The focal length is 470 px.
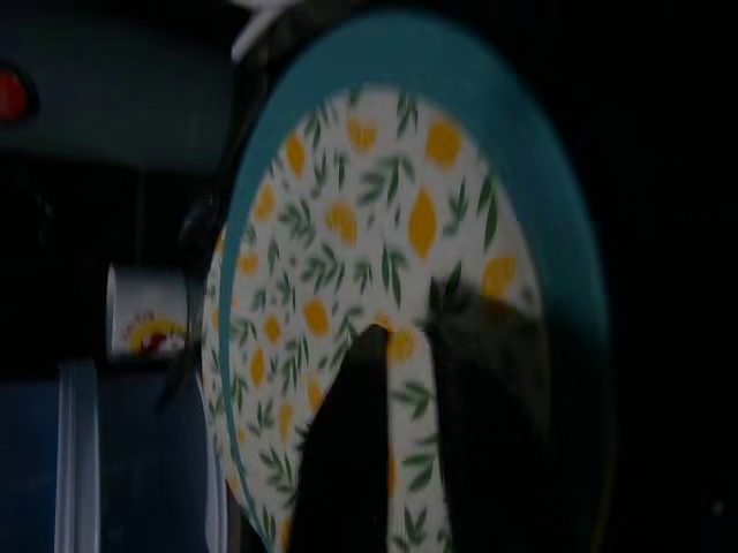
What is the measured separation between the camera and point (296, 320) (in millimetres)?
187

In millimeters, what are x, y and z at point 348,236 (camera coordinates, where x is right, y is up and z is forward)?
(-7, 13, 156)

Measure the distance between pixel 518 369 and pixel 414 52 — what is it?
0.284 feet

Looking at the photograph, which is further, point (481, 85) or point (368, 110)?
point (368, 110)

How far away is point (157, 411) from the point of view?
37.5 cm

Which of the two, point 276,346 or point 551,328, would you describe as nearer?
point 551,328

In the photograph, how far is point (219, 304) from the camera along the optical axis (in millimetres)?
253

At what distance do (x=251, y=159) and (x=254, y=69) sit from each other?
0.613ft

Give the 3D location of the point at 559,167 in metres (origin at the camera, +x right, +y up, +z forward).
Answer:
(0.035, 0.020, 0.087)

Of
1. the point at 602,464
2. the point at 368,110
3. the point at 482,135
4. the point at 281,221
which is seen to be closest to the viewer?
the point at 602,464

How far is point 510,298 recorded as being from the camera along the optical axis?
9.9 centimetres

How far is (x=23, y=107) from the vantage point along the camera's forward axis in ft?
1.024

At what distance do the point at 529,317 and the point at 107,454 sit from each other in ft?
1.171

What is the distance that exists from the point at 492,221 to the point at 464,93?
0.033 metres

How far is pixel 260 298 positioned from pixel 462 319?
0.126 meters

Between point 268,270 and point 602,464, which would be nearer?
point 602,464

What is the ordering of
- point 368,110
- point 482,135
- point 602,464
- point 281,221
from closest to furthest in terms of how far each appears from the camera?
point 602,464
point 482,135
point 368,110
point 281,221

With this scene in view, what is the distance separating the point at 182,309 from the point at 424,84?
339mm

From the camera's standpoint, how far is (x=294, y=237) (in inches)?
7.39

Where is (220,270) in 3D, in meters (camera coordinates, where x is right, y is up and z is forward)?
(-0.081, 0.002, 0.253)

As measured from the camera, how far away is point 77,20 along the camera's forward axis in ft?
1.045

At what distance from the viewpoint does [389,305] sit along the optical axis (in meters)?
0.138

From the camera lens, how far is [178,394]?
0.386 m
